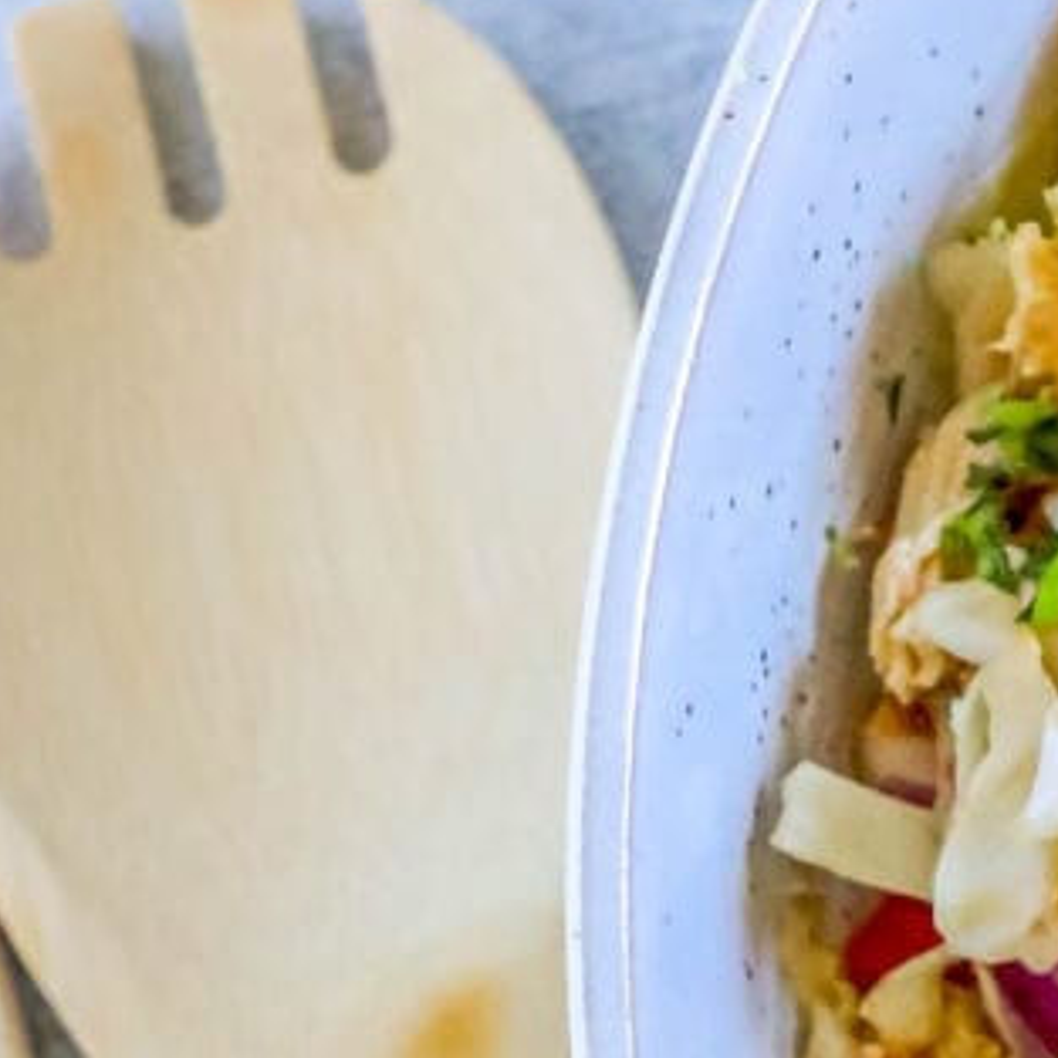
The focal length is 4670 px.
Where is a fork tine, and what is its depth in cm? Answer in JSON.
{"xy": [86, 113], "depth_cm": 40.7}
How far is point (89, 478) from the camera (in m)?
0.401
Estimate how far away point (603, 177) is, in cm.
41.7
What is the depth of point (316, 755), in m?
0.401
